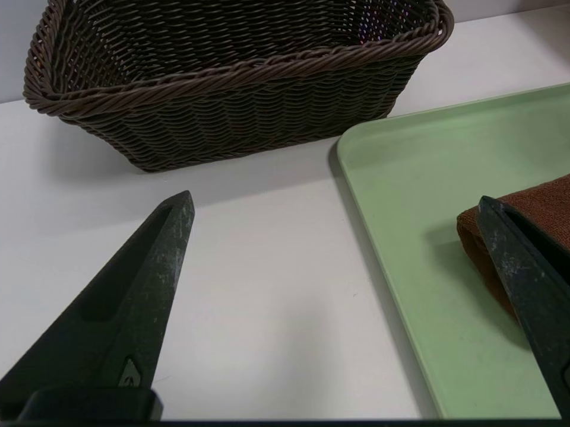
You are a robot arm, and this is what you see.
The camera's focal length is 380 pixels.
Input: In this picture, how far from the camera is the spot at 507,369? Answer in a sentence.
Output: The estimated depth of the spot at 507,369 from the camera is 20.7cm.
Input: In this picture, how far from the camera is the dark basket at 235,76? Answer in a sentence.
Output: The estimated depth of the dark basket at 235,76 from the camera is 24.4cm.
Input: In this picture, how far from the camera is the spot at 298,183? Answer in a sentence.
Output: The estimated depth of the spot at 298,183 from the camera is 31.6cm.
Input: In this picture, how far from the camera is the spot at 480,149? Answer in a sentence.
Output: The estimated depth of the spot at 480,149 from the camera is 31.3cm.
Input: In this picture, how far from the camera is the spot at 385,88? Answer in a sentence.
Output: The estimated depth of the spot at 385,88 from the camera is 29.6cm.
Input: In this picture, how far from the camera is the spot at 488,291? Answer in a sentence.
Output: The estimated depth of the spot at 488,291 from the camera is 23.6cm.
